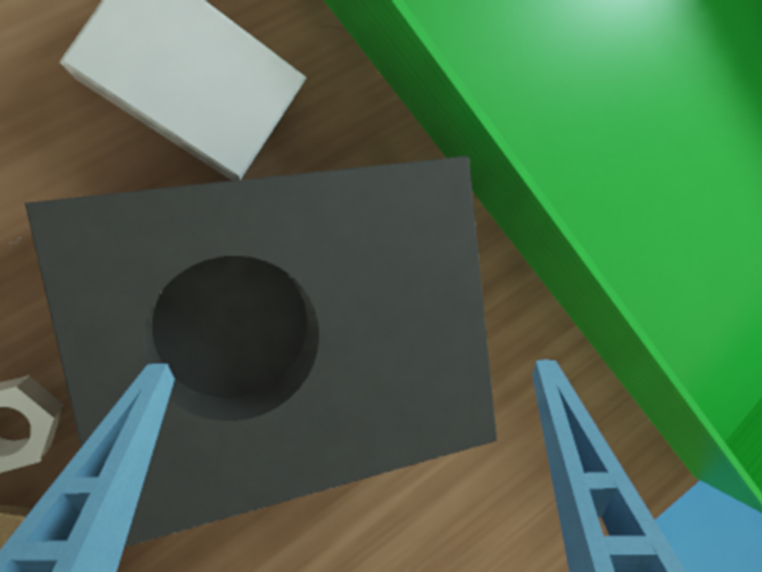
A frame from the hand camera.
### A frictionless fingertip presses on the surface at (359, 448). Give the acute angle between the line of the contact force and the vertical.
0°

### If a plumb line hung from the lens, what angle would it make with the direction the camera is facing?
18°

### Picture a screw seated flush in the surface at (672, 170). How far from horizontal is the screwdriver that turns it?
90°

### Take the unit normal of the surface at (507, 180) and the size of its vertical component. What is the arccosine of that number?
90°

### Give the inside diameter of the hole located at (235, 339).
0.048 m

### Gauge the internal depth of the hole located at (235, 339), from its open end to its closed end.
0.022 m

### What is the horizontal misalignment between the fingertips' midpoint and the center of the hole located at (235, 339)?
0.021 m

